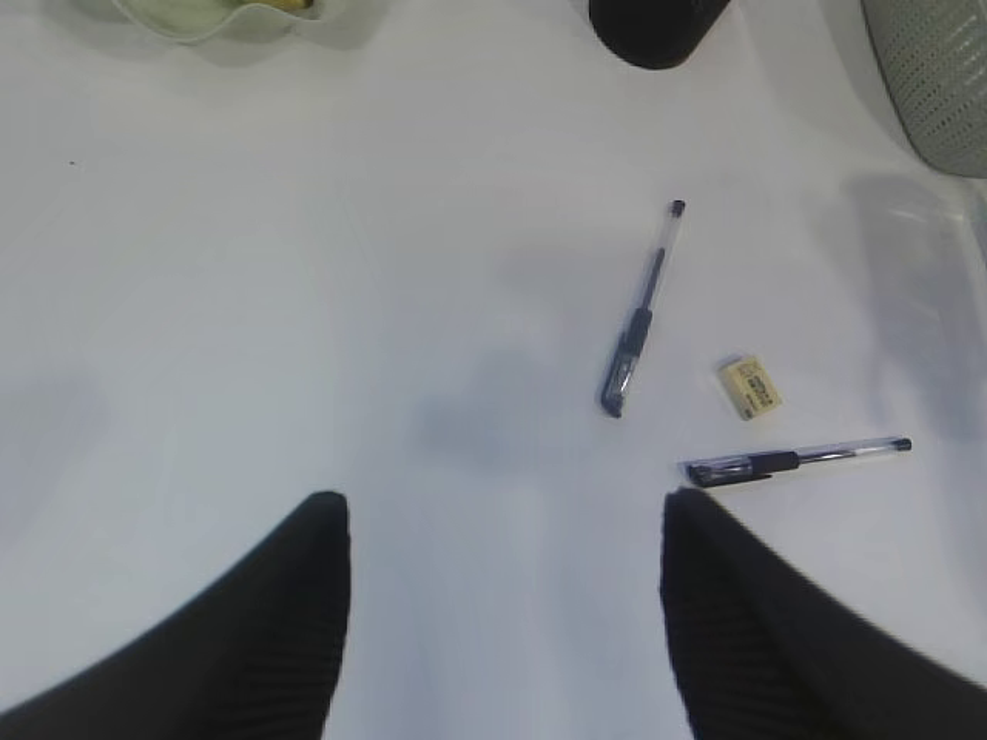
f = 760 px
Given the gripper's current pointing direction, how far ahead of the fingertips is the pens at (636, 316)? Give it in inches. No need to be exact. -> 12
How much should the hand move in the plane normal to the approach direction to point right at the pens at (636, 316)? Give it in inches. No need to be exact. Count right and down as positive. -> (3, 3)
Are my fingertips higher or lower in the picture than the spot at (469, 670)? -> higher
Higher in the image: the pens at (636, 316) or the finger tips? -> the pens at (636, 316)
